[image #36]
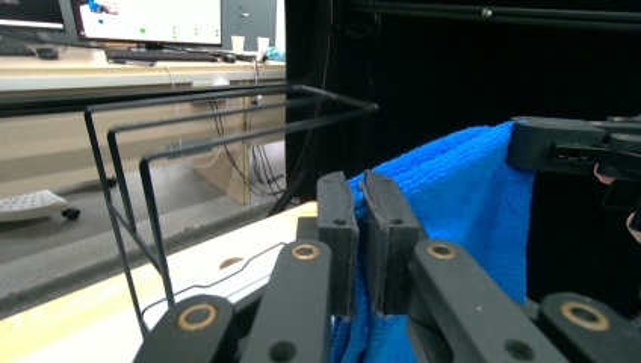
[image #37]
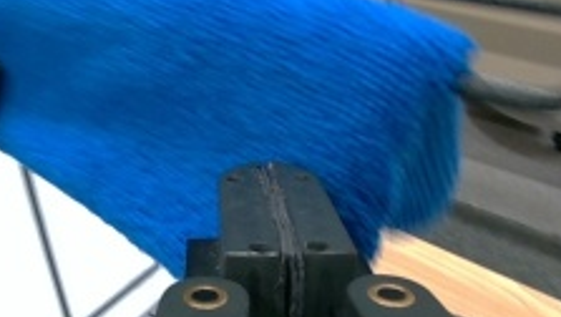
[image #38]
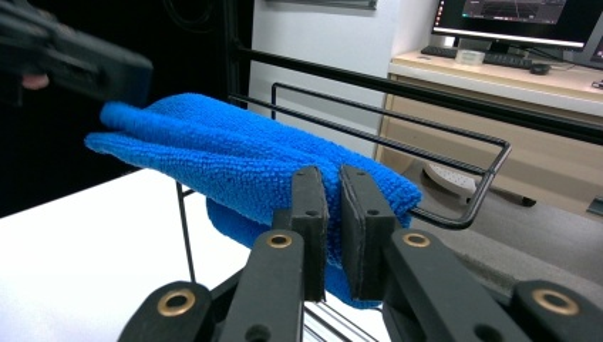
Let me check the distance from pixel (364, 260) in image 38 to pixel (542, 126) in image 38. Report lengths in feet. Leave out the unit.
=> 3.1
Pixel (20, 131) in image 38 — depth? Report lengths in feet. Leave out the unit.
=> 3.6
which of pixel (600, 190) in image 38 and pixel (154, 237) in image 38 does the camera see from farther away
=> pixel (600, 190) in image 38
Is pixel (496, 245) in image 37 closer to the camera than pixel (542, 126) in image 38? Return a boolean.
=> False
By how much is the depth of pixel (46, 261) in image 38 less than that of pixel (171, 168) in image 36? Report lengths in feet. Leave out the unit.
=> 5.5
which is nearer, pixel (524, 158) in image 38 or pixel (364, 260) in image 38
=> pixel (364, 260) in image 38
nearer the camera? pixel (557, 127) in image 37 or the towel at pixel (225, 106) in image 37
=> towel at pixel (225, 106) in image 37
